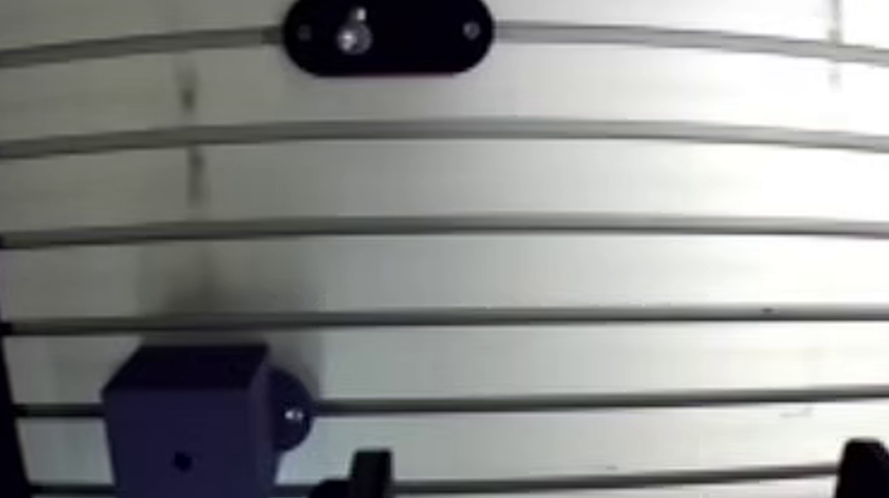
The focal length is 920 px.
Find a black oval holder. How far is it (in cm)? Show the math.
Pixel: (389, 32)
Edge pixels: (279, 33), (492, 28)
Span in pixels = sqrt((492 - 279)^2 + (33 - 28)^2) = 213 px
Physical span: about 10.5 cm
Distance = focal length * physical span / span in pixels = 920 * 10.5 / 213 = 45.4 cm
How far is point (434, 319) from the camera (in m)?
0.494
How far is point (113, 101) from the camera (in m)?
0.443
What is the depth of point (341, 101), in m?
0.451
